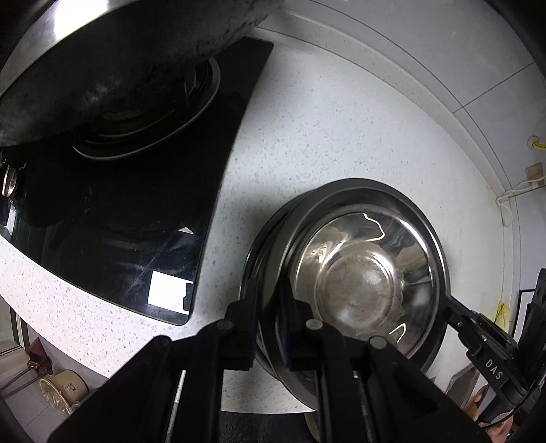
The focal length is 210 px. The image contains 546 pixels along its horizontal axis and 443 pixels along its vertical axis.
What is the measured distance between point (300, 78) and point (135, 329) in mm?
355

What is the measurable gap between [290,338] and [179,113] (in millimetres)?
213

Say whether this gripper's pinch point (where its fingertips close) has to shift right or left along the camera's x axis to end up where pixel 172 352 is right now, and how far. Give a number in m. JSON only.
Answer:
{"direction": "left", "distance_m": 0.039}

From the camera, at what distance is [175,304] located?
14.8 centimetres

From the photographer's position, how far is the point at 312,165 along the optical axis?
0.21 meters

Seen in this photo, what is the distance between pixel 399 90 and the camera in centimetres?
31.0

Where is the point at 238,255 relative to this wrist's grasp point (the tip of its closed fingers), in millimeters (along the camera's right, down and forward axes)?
(-28, -16, 44)

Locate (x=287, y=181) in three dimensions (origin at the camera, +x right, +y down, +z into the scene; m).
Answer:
(0.015, -0.049, 0.201)

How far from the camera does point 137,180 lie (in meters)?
0.16

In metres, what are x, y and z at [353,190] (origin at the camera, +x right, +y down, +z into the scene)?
(0.060, -0.031, 0.146)

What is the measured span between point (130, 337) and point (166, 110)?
21.8 centimetres

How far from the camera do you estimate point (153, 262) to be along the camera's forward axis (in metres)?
0.15

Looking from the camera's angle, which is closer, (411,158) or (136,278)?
(136,278)

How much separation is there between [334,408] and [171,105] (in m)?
0.25

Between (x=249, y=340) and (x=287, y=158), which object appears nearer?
(x=249, y=340)

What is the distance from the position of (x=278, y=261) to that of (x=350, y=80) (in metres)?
0.34

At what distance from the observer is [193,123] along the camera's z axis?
0.18 metres

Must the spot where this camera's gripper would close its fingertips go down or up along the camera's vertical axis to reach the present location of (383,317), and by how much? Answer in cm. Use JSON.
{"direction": "down", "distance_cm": 4.4}

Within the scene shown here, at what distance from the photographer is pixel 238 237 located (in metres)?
0.18

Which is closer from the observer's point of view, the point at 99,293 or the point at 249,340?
the point at 249,340

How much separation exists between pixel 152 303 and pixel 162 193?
3.64 inches

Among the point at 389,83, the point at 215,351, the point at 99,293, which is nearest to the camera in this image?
the point at 215,351

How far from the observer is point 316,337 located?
7.6cm

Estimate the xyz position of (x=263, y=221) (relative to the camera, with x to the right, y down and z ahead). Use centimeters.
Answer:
(-0.8, -1.0, 18.6)

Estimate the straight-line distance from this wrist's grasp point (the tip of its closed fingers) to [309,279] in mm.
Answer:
43

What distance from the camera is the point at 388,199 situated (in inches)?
6.30

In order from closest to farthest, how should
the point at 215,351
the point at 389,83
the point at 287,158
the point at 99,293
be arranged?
the point at 215,351, the point at 99,293, the point at 287,158, the point at 389,83
